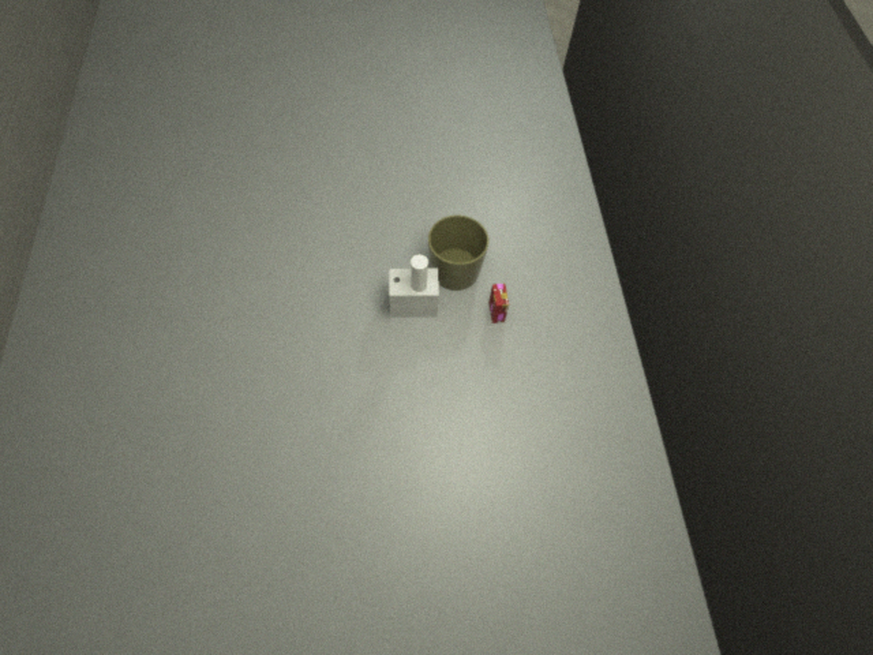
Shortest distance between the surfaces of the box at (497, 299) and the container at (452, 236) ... 37 mm
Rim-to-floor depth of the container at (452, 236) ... 81 mm
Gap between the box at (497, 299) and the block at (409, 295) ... 86 mm
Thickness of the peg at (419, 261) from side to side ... 25 mm
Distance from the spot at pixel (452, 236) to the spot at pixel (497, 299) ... 151 mm
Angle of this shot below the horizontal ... 62 degrees
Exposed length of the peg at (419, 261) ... 64 mm
